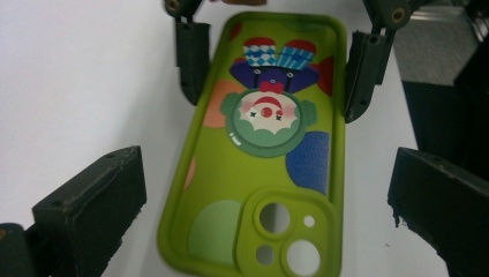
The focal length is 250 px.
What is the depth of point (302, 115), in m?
0.124
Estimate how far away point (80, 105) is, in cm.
21.0
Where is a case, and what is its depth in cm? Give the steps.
Pixel: (260, 173)
Edges: (186, 143), (344, 147)
Span in the image = √((344 − 186)² + (147 − 143)²) = 158 px
Physical span ≈ 7.4 cm
Depth = focal length × physical span / span in the image = 250 × 7.4 / 158 = 11.7 cm
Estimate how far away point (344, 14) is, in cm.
25.8
